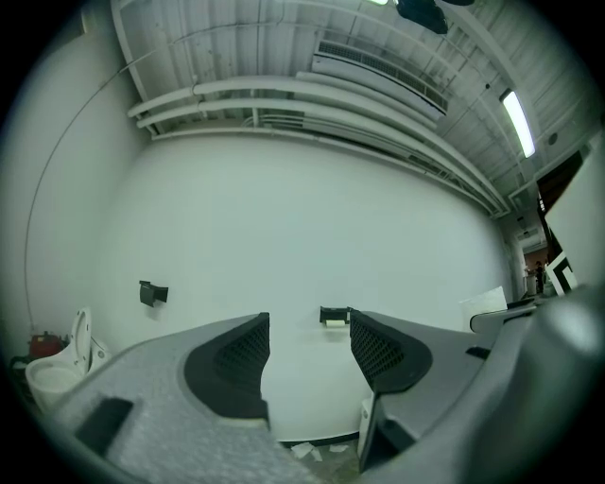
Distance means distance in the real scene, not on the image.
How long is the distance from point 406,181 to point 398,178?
0.391 ft

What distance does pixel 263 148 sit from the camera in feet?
3.625

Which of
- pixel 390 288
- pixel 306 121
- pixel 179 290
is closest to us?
pixel 179 290

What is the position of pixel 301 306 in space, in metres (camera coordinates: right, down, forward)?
(-0.024, 0.368, 0.762)

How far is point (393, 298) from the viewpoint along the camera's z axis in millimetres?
854

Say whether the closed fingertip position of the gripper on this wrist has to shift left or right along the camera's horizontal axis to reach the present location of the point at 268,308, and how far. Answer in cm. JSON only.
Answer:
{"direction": "left", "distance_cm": 20.9}

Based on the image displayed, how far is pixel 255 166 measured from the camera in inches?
40.52

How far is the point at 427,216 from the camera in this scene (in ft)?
3.821

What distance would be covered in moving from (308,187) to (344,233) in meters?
0.437

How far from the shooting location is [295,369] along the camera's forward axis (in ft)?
2.076

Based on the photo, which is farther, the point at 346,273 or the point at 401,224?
the point at 401,224

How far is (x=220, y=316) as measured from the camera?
67.8 centimetres

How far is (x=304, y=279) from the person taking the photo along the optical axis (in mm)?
815

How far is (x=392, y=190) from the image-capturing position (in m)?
1.181

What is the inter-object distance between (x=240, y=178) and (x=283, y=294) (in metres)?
0.887

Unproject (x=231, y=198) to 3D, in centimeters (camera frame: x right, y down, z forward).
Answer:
(-51.9, -30.0, 91.2)

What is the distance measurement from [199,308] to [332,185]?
4.046 ft

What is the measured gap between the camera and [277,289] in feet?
2.541

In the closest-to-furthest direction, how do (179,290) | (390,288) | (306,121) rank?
1. (179,290)
2. (390,288)
3. (306,121)

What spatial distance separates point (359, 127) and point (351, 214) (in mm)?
893

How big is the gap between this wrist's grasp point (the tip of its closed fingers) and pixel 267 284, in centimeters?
72.7

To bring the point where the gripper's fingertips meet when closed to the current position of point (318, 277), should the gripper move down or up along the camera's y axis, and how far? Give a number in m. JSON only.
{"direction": "down", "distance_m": 0.159}

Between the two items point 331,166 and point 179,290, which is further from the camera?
point 331,166

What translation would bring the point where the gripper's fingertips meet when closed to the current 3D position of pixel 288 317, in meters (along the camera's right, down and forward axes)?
(-0.099, 0.365, 0.623)

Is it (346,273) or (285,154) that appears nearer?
(346,273)

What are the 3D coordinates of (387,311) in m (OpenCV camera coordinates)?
(0.543, 0.465, 0.818)

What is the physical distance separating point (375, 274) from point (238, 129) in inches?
65.62
